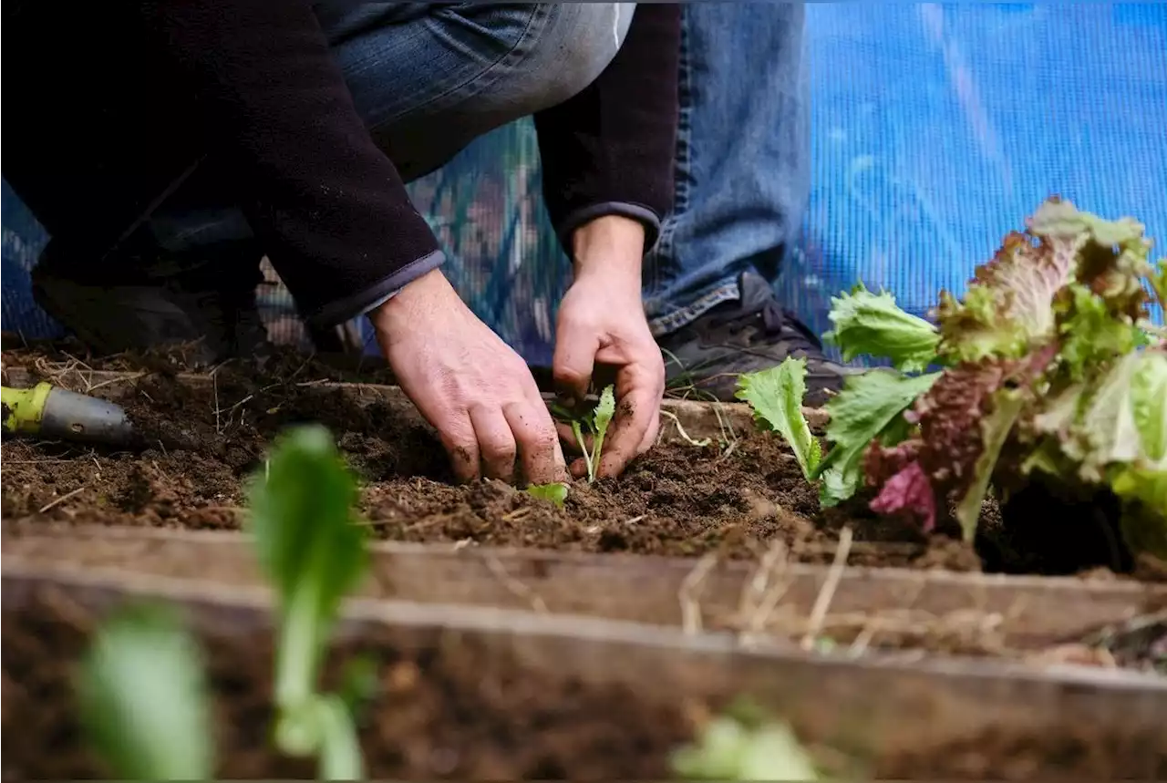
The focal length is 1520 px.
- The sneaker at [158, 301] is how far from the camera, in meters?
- 1.25 meters
